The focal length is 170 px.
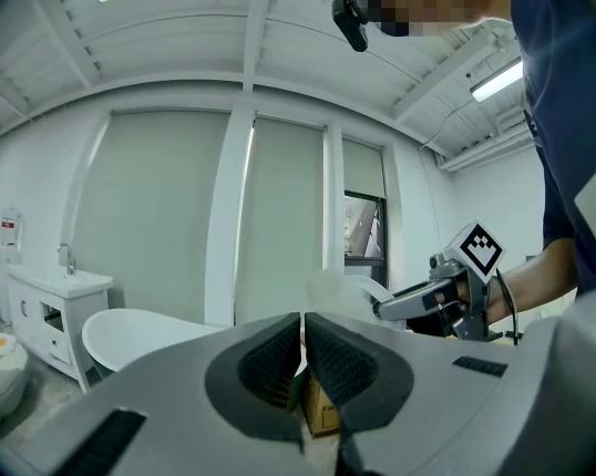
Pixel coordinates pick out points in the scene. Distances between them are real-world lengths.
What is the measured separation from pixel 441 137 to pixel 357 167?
160.2 centimetres

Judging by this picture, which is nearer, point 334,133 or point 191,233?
point 191,233

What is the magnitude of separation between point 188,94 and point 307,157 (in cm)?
136.1

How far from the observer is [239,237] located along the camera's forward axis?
137.1cm

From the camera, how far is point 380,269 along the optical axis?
187.2cm

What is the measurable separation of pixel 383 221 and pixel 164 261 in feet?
7.482

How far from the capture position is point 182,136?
125.7cm

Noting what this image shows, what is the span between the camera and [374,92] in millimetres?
1386

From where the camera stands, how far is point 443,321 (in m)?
0.167

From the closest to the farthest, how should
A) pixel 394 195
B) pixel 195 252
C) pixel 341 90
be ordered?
pixel 195 252
pixel 341 90
pixel 394 195

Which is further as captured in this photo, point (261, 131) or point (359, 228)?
point (359, 228)

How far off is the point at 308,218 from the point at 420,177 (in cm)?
168.0

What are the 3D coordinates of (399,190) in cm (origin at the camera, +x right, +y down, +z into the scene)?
(116.2, -53.6, 169.8)

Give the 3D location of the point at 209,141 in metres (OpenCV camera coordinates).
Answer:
(-0.835, -0.909, 1.334)

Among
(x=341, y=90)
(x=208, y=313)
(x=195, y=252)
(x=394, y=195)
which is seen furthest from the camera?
(x=394, y=195)

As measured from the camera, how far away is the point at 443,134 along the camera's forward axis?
1705 mm

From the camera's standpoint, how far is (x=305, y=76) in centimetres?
126.0

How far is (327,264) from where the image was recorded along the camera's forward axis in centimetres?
148.8

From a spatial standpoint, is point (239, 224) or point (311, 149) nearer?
point (239, 224)

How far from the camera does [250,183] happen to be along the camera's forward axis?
143.4 cm

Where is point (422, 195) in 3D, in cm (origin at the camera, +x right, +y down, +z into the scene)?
(160.4, -54.1, 181.3)

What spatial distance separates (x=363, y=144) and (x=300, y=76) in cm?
108.9

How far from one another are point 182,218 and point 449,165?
3.530 meters
